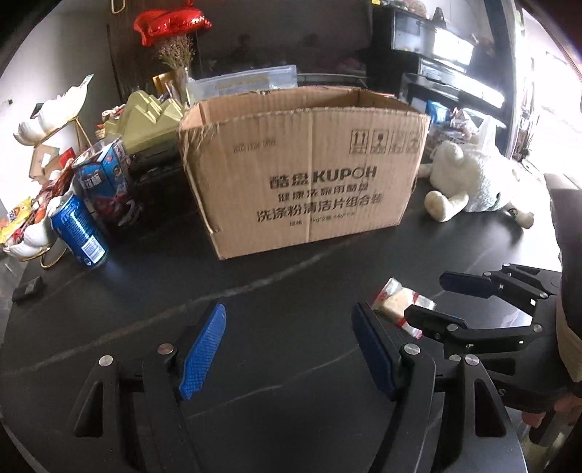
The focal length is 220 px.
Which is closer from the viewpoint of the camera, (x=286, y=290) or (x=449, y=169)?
(x=286, y=290)

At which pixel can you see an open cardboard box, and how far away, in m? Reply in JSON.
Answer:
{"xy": [301, 167], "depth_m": 0.180}

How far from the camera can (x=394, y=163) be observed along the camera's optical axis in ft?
0.63

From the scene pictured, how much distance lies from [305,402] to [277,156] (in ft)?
0.66

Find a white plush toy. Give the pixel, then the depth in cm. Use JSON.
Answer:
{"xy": [469, 178], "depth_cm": 25.7}

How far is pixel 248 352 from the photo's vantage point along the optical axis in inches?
7.23

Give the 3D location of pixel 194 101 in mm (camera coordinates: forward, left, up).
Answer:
(321, 172, 269)

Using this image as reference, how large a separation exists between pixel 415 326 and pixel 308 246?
0.500 ft

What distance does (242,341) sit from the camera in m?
0.19

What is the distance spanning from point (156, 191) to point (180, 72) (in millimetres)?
1316

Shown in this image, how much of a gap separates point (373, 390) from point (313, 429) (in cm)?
6.0

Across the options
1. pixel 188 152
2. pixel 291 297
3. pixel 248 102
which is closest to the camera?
pixel 188 152

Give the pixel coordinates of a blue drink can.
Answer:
(78,231)

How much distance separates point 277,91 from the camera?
242 mm

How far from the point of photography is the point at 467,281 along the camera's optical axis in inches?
5.62

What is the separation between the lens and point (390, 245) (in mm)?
257

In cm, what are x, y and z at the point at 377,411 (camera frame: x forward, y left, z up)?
(14.0, -7.5, -13.8)

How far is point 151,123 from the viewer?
300 mm

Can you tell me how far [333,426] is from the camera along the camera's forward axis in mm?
136

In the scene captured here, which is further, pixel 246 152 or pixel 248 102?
pixel 248 102
